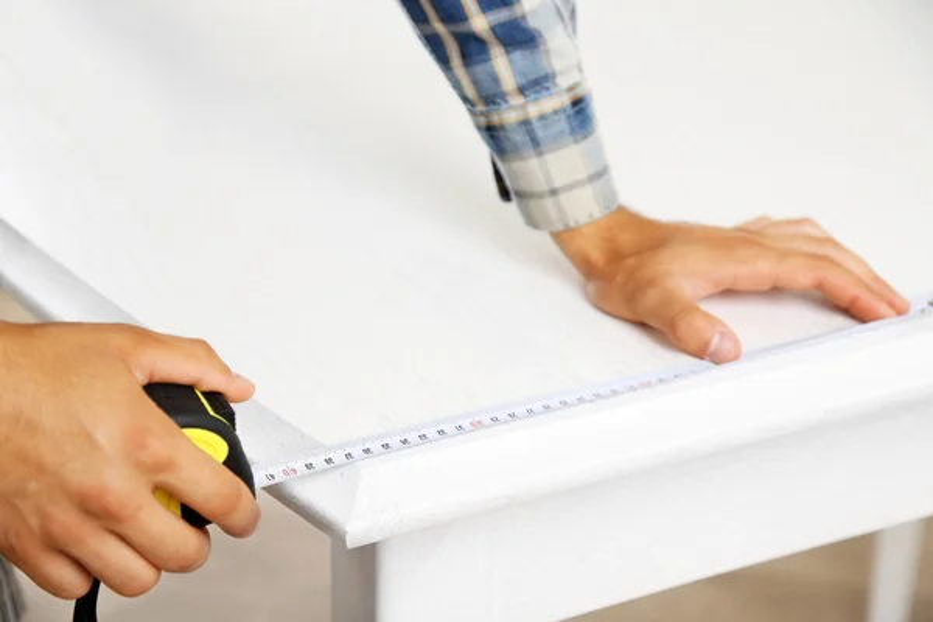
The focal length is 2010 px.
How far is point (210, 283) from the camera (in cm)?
117.5
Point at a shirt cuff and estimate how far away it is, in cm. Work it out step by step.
Location: (551, 159)
Edges: (515, 106), (593, 220)
Span in the image = √((593 − 515)² + (220 − 106)²) = 138 px
True span ≈ 8.2 cm
Depth = focal length × true span / span in the image = 2010 × 8.2 / 138 = 119.4 cm
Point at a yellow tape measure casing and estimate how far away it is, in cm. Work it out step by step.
Location: (204, 434)
Edges: (190, 387), (209, 523)
Span in the image = √((209 − 190)² + (523 − 387)²) = 137 px
True span ≈ 6.0 cm
Depth = focal length × true span / span in the image = 2010 × 6.0 / 137 = 88.0 cm
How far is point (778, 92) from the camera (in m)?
1.587
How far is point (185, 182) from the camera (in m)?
1.347
